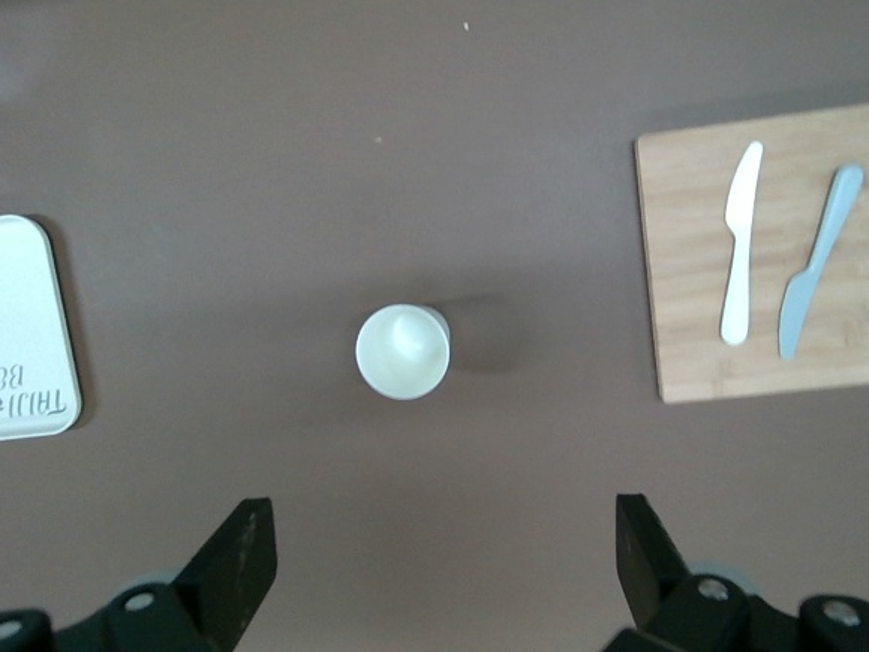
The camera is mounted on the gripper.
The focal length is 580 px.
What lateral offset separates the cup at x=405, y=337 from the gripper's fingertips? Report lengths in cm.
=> left by 5.6cm
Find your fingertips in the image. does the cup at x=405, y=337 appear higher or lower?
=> higher
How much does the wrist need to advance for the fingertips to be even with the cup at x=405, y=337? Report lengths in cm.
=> around 36.6cm
